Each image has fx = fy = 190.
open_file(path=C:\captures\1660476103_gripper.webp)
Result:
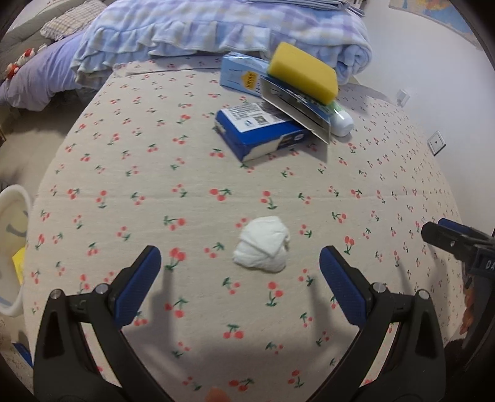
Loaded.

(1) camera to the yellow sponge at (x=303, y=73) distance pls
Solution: About 173 mm
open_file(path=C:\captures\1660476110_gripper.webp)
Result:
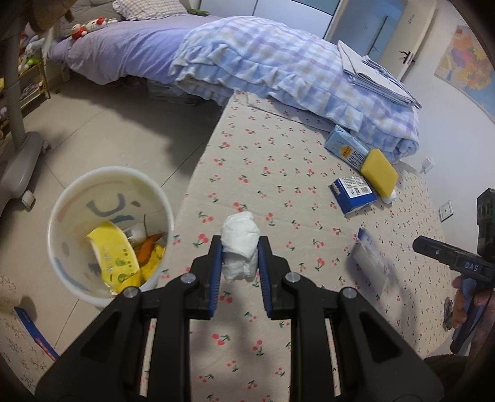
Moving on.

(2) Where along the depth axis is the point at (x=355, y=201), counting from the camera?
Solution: About 270 mm
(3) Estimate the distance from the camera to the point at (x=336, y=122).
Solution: About 360 mm
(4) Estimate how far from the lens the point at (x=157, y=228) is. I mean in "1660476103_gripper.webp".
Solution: About 137 mm
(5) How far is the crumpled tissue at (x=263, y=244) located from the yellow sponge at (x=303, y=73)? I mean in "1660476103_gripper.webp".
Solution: About 185 mm
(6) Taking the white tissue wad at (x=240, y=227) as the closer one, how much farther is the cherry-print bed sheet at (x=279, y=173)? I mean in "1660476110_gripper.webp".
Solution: About 172 mm
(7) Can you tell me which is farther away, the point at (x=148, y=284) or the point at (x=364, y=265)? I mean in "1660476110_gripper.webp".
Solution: The point at (x=364, y=265)
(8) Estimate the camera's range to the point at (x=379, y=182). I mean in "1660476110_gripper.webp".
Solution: About 293 mm
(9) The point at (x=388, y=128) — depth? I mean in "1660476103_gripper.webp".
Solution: About 295 mm
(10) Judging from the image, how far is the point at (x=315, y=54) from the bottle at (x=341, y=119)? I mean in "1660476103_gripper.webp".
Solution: About 149 mm
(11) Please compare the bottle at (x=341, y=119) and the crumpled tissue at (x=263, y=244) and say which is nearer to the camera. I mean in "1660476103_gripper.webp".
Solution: The crumpled tissue
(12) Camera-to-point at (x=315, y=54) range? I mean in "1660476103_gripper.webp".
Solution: About 248 mm
